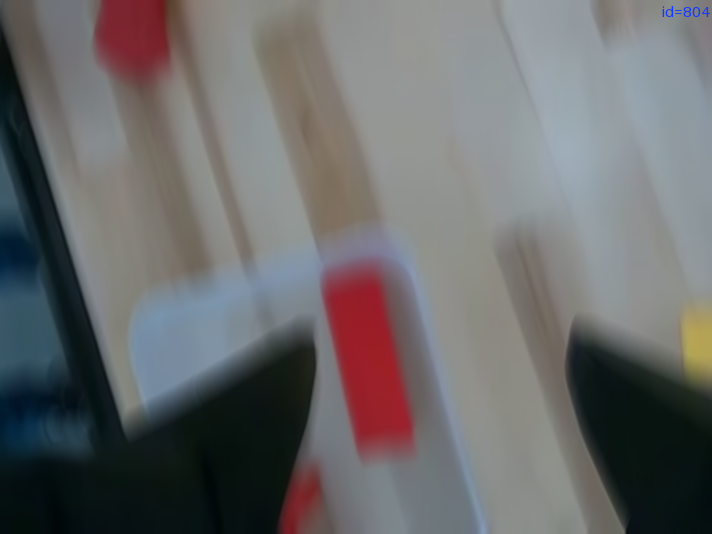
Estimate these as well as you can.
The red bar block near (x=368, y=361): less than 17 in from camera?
Yes.
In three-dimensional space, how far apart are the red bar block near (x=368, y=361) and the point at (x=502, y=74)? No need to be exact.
7 in.
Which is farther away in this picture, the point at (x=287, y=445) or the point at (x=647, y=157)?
The point at (x=647, y=157).
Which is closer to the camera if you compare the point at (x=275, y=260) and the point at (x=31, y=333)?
The point at (x=275, y=260).
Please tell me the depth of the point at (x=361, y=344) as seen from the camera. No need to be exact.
10 in.
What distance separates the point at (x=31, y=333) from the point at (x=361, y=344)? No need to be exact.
42 in.
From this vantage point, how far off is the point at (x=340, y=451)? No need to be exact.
11 in.
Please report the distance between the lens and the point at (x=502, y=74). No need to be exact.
10 in.
